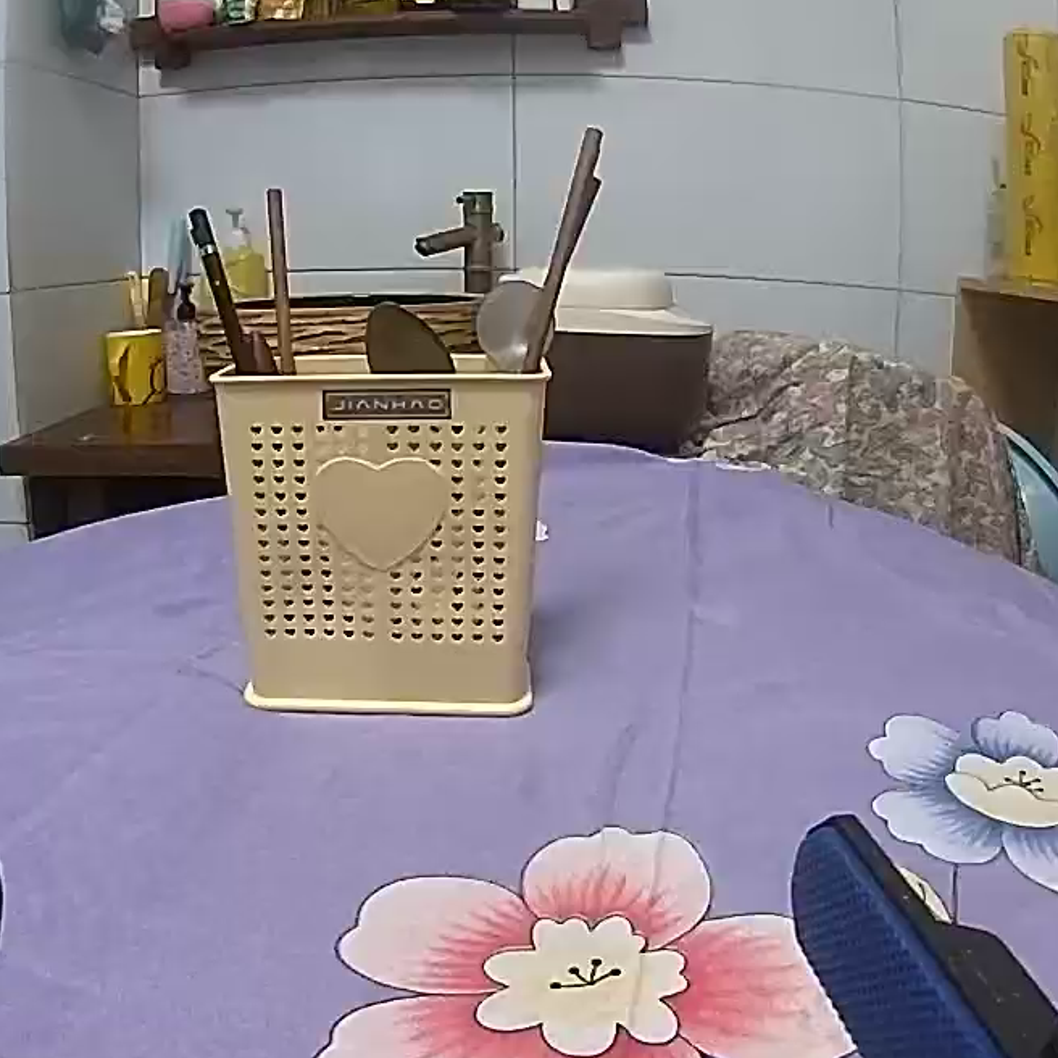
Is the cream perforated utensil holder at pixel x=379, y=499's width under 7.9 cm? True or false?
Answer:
False.
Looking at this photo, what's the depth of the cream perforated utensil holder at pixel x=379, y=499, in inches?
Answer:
About 16.3 in from the camera.
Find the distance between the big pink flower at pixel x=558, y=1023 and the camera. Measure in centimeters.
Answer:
It's 25.7 cm away.
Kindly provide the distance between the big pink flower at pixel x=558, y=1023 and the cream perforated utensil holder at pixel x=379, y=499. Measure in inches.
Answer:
I get 9.0 in.
